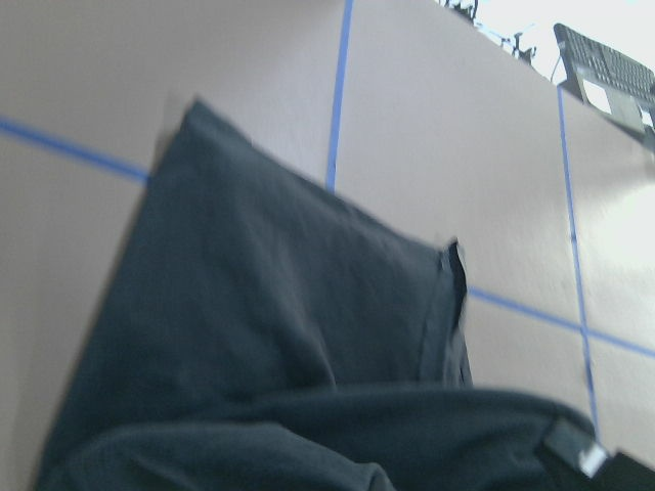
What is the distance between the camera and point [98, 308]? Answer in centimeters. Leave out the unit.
32.0

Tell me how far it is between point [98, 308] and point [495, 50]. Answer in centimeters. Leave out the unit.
64.6

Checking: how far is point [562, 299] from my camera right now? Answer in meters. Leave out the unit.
0.608

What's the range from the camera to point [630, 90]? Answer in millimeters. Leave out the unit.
1066

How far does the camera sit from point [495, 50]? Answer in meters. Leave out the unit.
0.701

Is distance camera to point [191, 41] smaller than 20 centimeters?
no

